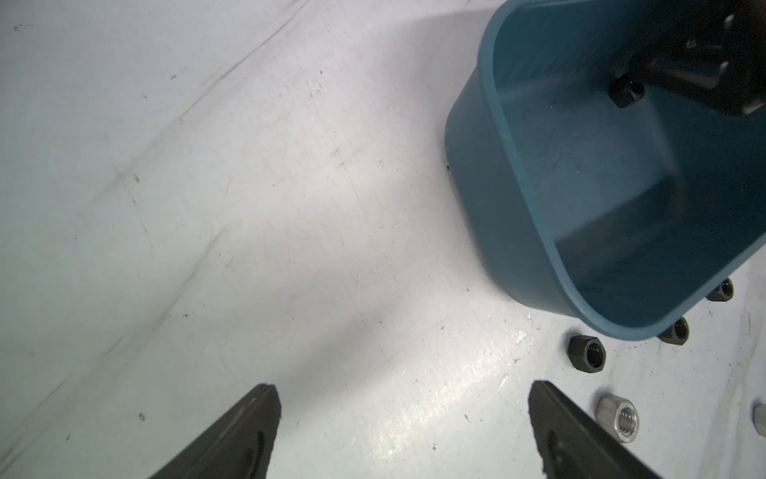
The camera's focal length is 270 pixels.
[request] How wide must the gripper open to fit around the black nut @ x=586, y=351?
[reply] 2.5 cm
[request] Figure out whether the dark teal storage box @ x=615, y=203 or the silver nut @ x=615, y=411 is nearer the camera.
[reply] the silver nut
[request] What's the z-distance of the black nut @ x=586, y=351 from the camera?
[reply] 17.8 cm
